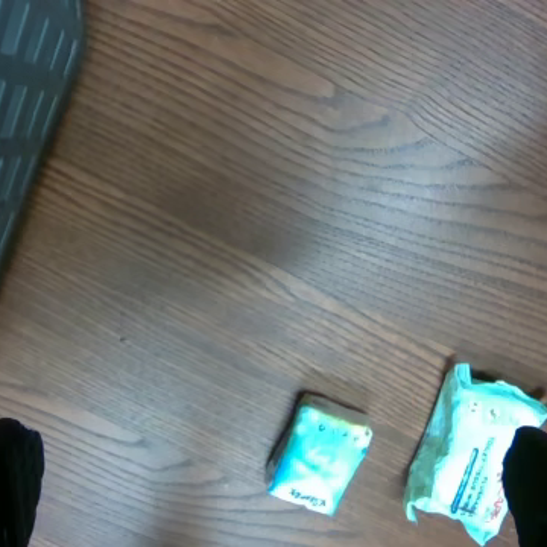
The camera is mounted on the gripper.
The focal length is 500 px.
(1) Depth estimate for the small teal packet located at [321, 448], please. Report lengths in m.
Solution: Approximately 0.338 m
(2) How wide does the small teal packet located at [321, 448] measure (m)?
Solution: Approximately 0.055 m
